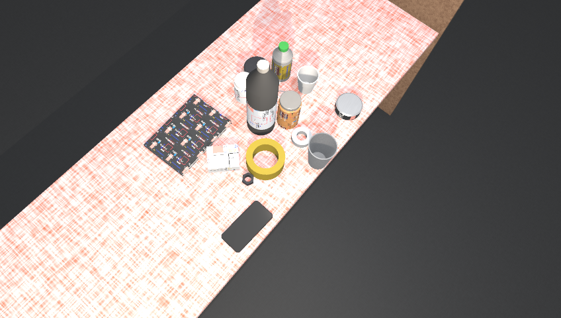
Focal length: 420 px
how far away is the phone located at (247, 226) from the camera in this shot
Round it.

1.2 m

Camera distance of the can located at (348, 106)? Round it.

1.3 m

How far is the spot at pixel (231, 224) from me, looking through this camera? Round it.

1.2 m

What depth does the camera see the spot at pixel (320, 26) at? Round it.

1.5 m

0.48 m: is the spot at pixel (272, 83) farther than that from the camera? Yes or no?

Yes

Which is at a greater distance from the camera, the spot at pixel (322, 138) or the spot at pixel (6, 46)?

The spot at pixel (6, 46)

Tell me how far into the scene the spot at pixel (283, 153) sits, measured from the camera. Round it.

1.2 m

